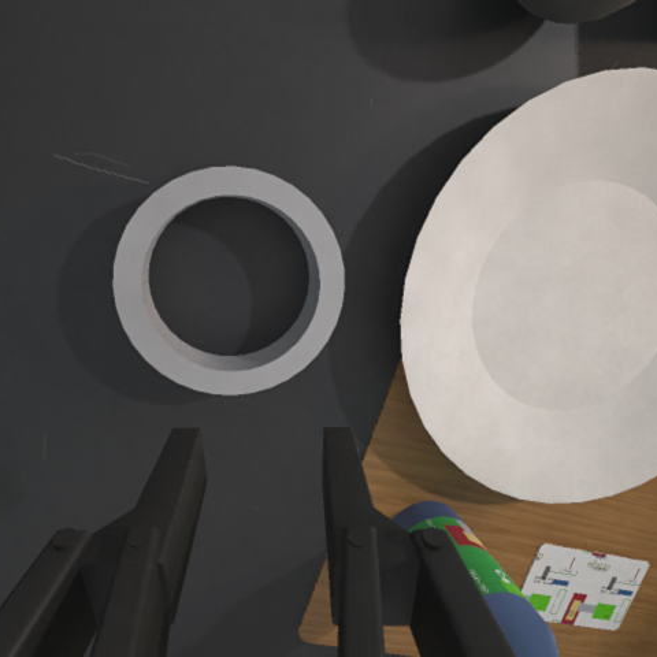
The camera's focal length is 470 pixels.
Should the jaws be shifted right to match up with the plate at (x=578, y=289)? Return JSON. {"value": true}
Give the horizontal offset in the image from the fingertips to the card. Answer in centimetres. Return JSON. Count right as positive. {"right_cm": 19.5}
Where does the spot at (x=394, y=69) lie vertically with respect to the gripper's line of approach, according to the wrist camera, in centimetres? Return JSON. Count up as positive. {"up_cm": 10.3}
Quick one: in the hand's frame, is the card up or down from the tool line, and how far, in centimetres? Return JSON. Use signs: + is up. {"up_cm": -19.1}
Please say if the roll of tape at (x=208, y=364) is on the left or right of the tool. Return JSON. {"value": "left"}
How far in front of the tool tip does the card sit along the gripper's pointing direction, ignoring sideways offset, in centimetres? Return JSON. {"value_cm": 9.6}
